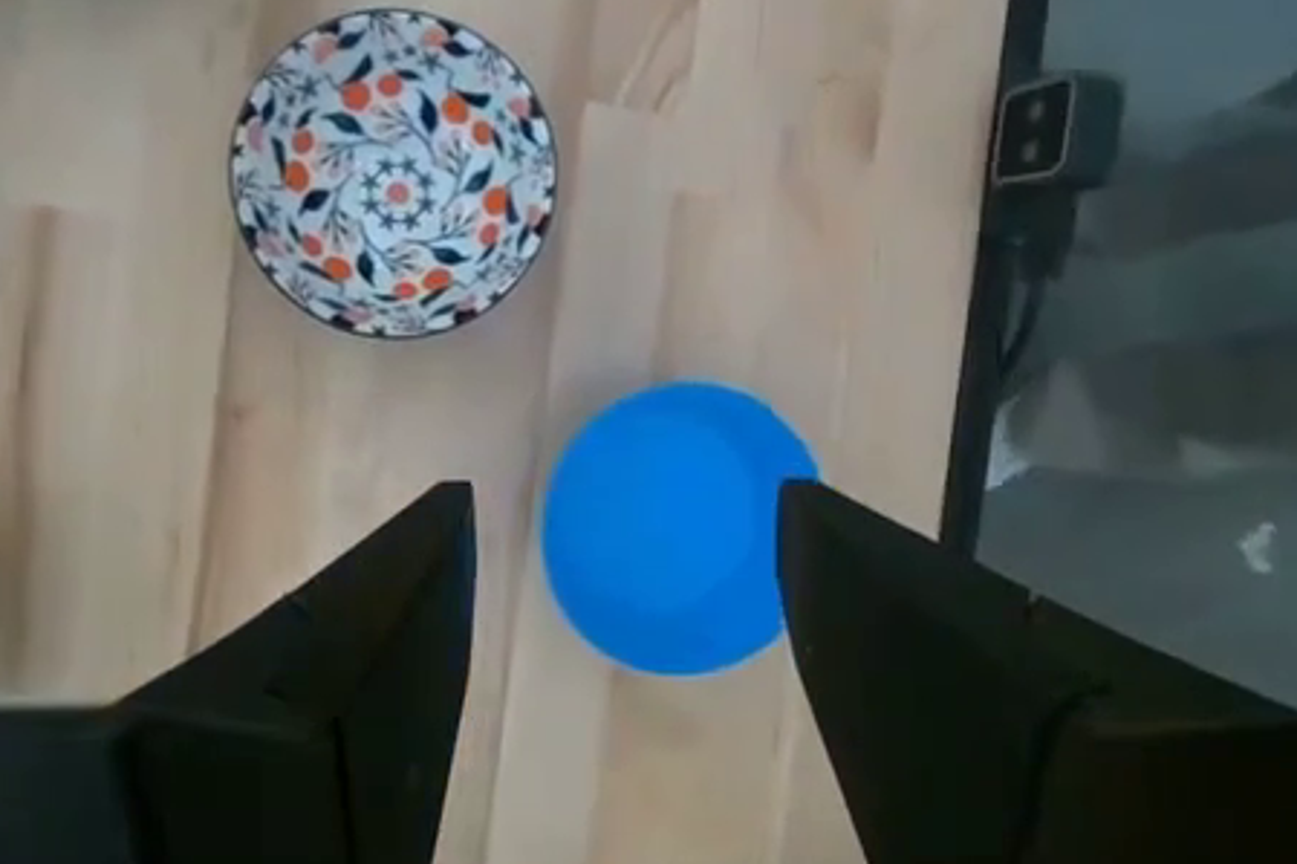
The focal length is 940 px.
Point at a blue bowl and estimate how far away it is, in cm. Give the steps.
Location: (683, 527)
Edges: (642, 668), (702, 383)
Size in the image = sqrt((702 - 642)^2 + (668 - 383)^2) = 291 px
Actual size ≈ 12.2 cm
Distance from the camera = focal length * actual size / size in the image = 940 * 12.2 / 291 = 39.4 cm
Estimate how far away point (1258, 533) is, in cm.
36.1
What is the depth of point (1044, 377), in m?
0.432
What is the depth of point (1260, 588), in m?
0.359
